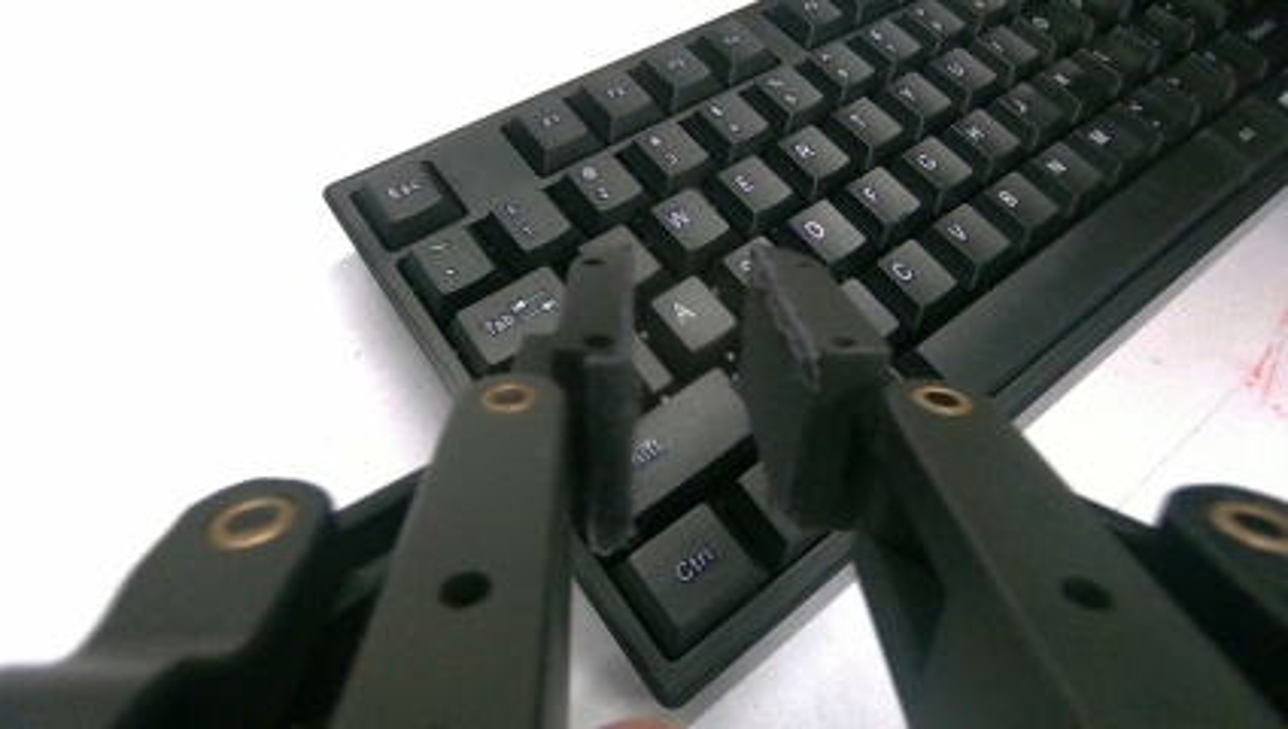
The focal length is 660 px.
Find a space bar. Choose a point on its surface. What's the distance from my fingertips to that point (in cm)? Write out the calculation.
Where the fingertips would meet: at (673, 335), depth ≈ 10.8 cm
Space bar: at (1013, 326), depth ≈ 13.9 cm
Forward = object depth - fingertip depth = 13.9 - 10.8 = 3.1 cm
Right of the fingertips ≈ 7.3 cm
Down from the fingertips ≈ -0.3 cm
Distance = √(forward² + right² + down²) = √(3.1² + 7.3² + (-0.3)²) = 7.9 cm
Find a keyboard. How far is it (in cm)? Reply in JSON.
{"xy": [1007, 153], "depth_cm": 16.0}
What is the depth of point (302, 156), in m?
0.170
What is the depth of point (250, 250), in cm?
15.5
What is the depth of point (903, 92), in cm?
16.8
